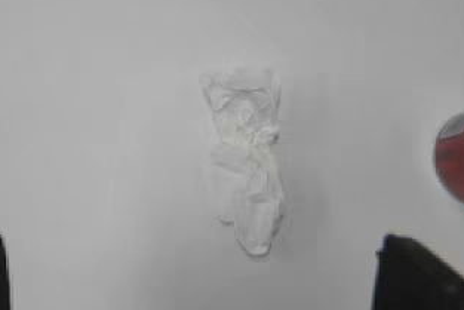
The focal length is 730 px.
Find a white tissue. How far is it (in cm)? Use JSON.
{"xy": [242, 97], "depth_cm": 40.2}
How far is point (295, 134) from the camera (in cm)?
41.7
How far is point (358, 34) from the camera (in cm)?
42.9
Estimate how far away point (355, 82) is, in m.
0.423
